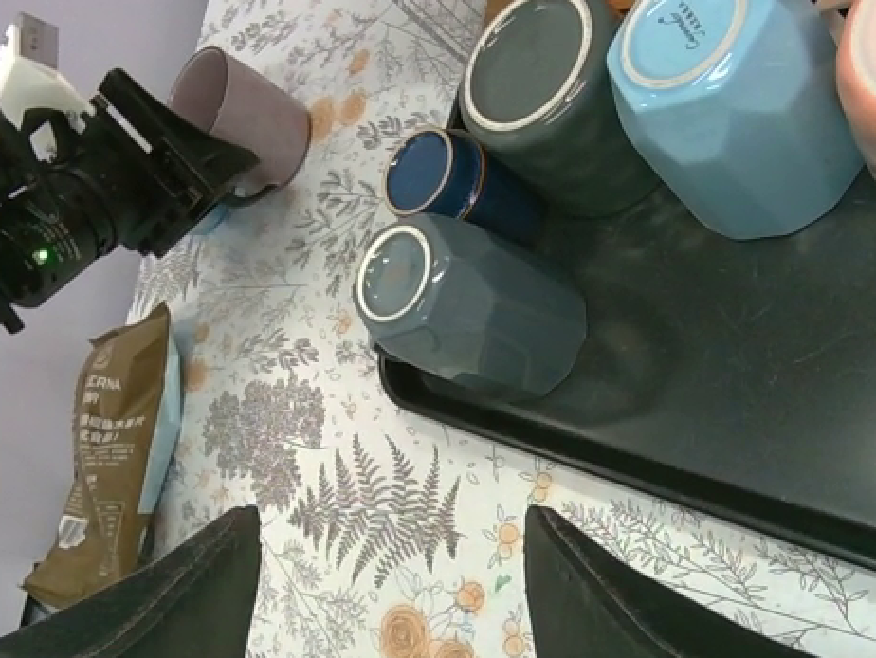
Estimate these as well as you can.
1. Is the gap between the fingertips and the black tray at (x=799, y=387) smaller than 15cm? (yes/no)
no
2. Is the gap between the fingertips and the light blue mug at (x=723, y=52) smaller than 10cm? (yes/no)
no
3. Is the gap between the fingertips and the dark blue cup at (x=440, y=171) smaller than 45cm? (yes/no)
yes
